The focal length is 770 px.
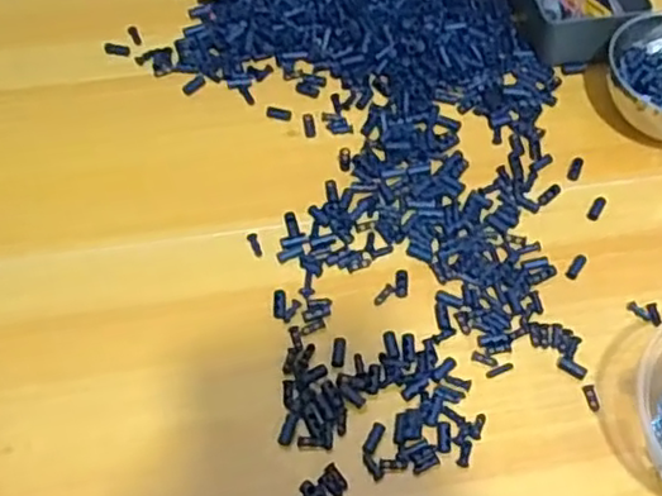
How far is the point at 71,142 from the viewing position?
603 mm

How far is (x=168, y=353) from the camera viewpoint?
0.49 metres

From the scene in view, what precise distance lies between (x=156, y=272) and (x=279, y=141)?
13.7 cm

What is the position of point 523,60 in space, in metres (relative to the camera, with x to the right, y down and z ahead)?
(0.156, -0.151, 0.624)

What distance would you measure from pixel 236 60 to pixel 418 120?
0.15 metres

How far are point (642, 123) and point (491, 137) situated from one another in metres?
0.11

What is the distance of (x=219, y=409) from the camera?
0.47 m

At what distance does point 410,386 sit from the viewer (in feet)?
1.54

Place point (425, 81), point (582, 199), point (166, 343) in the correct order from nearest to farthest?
point (166, 343) < point (582, 199) < point (425, 81)

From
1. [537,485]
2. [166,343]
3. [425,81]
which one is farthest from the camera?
[425,81]

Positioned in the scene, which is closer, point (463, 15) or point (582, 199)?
point (582, 199)

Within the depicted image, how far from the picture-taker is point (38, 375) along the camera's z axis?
490 millimetres

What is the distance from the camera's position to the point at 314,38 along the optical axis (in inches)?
25.20

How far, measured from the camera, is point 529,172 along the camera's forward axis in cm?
56.4

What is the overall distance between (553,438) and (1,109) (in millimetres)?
464

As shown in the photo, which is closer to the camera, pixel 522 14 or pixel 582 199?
pixel 582 199

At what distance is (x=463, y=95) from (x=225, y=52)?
0.622 ft

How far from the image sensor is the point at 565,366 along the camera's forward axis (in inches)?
18.67

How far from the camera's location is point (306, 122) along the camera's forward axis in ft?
1.95

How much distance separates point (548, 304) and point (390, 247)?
0.375 feet

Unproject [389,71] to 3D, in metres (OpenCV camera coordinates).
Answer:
(0.048, -0.137, 0.618)

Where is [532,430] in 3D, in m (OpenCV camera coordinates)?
(0.123, 0.111, 0.452)

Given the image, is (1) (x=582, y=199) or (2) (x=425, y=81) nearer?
(1) (x=582, y=199)
